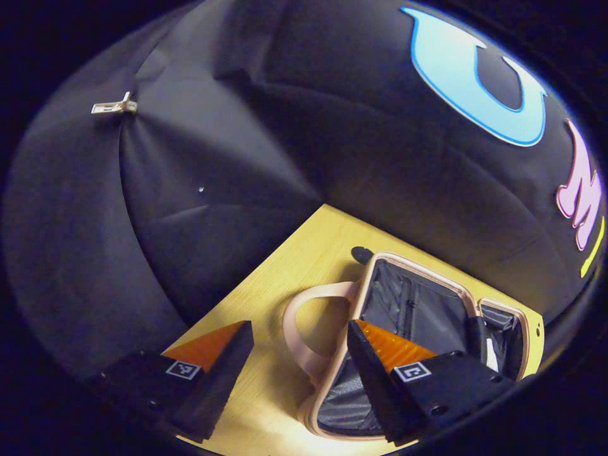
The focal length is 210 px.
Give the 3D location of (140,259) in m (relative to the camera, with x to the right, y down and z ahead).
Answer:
(-0.349, 0.075, 0.323)

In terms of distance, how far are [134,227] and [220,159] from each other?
0.248 metres

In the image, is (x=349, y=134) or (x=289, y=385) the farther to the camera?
(x=349, y=134)

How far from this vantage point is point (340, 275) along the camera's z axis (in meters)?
0.337

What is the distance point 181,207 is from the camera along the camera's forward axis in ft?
1.295

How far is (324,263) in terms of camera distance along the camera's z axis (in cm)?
35.2

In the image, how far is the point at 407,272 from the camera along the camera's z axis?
0.965 feet

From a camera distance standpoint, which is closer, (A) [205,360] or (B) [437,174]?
(A) [205,360]

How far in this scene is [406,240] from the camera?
451mm

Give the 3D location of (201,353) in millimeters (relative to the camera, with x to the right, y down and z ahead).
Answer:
(-58, 79, 82)

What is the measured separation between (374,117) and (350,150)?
8.7cm

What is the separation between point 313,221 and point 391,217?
174 mm

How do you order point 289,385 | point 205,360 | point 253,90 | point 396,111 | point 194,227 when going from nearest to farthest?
point 205,360
point 289,385
point 396,111
point 253,90
point 194,227

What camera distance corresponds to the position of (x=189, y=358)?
0.241 feet

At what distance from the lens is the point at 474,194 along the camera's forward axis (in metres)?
0.268

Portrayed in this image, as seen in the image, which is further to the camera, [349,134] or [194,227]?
[194,227]

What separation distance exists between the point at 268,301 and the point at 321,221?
0.242 metres

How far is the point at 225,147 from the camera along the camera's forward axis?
1.164 feet

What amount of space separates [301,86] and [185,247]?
0.439m

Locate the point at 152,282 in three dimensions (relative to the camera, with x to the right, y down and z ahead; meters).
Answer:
(-0.331, 0.134, 0.337)

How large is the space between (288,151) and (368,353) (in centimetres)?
40.3

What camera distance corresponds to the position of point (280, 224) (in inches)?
19.49

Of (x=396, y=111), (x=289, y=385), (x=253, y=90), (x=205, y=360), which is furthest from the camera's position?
(x=253, y=90)
